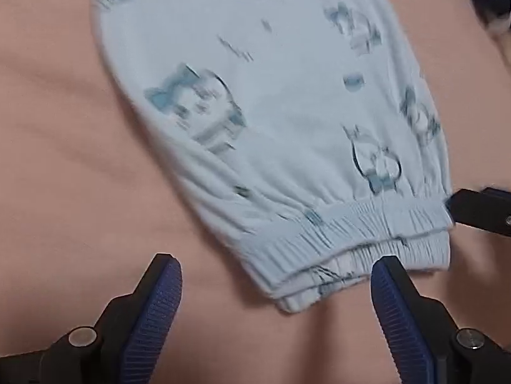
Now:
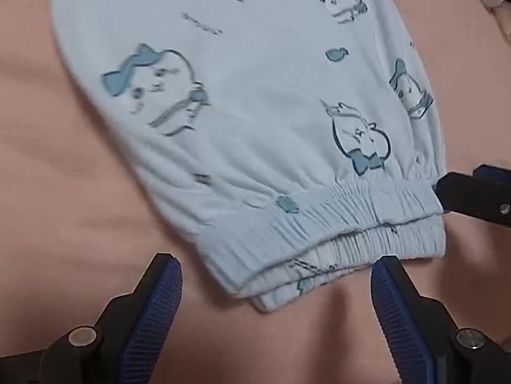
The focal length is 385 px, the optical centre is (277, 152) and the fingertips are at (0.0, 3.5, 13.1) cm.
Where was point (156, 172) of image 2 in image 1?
[201, 184]
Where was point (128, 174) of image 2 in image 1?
[169, 183]
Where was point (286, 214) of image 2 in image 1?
[313, 225]
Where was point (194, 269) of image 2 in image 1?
[228, 271]
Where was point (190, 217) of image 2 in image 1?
[232, 225]
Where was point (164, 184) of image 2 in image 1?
[208, 194]
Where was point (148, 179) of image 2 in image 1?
[193, 190]
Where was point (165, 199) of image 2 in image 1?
[209, 208]
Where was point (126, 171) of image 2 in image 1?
[167, 181]
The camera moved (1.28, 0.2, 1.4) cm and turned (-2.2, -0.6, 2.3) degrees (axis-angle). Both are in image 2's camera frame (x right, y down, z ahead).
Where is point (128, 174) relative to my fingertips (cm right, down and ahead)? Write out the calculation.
Same point in image 1: (169, 183)
Lens distortion: too large to triangulate
Estimated depth ~ 13.7 cm
Right of the camera ~ -5.6 cm
Down from the camera ~ 0.8 cm
From the fingertips = (right, down, depth) - fingertips = (-5.6, 0.8, 13.7) - (0.0, 3.5, 13.1) = (-5.6, -2.7, 0.6) cm
Between the fingers? no
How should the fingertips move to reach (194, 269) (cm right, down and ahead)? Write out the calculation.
Same point in image 1: (228, 271)
Lens distortion: small
Without the rotation = (228, 271) rotated by (2.2, 0.6, -2.3) degrees = (237, 257)
Shift in x = 237 - 194 = 43 px
Pixels from centre = 237 - 277 = -40 px
Depth = (focal length * move right - pixels from centre * move ahead) / shift = (385 * 1.28 - (-40) * 1.4) / 43 = (492.8 - (-56)) / 43 = 548.8 / 43 = 12.8 cm
Right of the camera ~ -2.9 cm
Down from the camera ~ 4.1 cm
From the fingertips = (right, down, depth) - fingertips = (-2.9, 4.1, 12.8) - (0.0, 3.5, 13.1) = (-2.9, 0.6, -0.3) cm
Between the fingers? maybe
